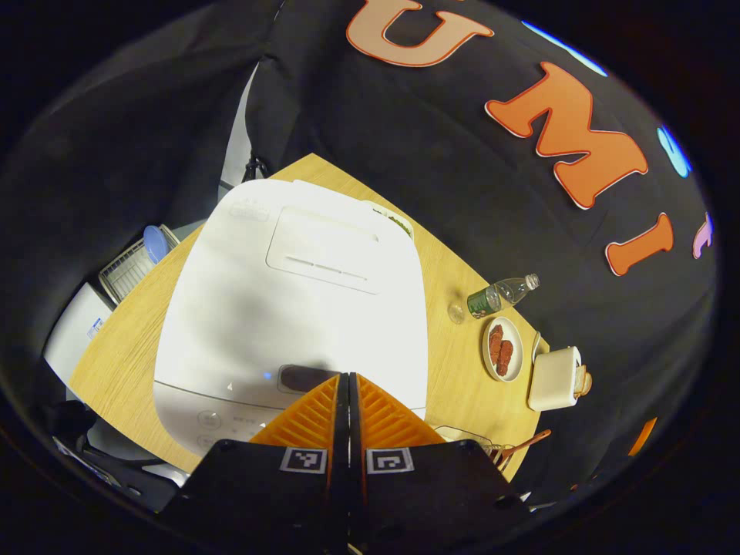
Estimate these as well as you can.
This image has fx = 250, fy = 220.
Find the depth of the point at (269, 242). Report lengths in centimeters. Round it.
20 cm.

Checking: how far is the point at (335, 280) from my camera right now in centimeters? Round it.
22 cm.

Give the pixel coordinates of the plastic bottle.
(499, 294)

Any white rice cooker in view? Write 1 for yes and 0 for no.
1

